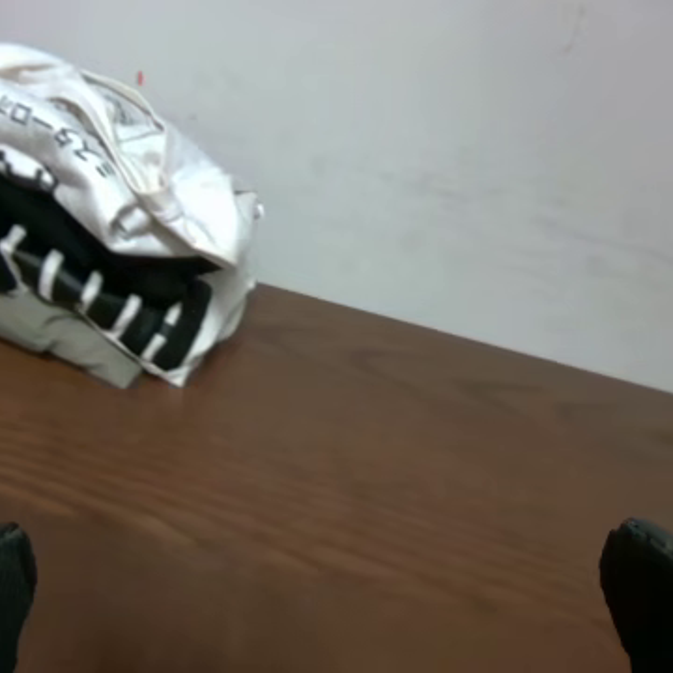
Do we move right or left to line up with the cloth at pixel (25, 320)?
Easy: left.
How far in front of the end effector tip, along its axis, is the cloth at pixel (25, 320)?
That'd be 0.305 m.
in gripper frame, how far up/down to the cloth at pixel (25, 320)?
Shift 0.099 m down.
